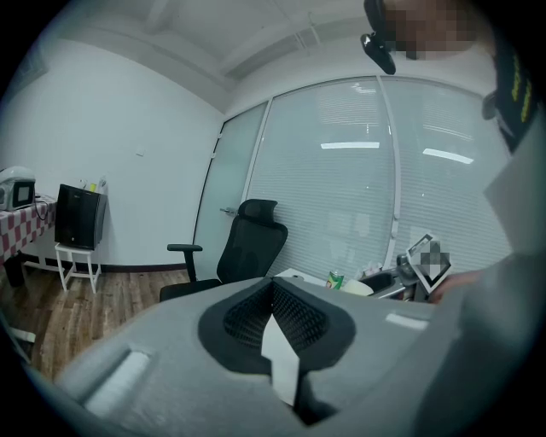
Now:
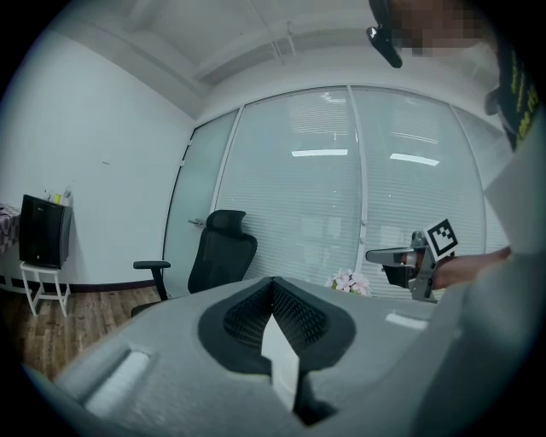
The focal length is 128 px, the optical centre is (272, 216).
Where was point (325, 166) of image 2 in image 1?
[357, 158]
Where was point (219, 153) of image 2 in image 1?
[250, 145]
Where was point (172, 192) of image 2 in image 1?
[204, 183]
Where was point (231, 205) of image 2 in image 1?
[262, 195]
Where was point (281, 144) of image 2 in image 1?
[312, 136]
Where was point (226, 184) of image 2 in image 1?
[257, 175]
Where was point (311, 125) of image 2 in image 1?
[342, 117]
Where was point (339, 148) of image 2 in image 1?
[370, 141]
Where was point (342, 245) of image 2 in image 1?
[372, 239]
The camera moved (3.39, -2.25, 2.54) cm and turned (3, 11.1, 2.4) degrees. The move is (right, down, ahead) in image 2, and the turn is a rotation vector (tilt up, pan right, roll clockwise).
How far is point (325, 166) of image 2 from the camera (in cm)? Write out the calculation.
Same point in image 1: (357, 158)
Lens distortion: too large to triangulate
Estimated depth: about 76.4 cm
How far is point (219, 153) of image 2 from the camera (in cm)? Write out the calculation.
Same point in image 1: (250, 145)
Lens distortion: too large to triangulate
Estimated depth: about 117.3 cm
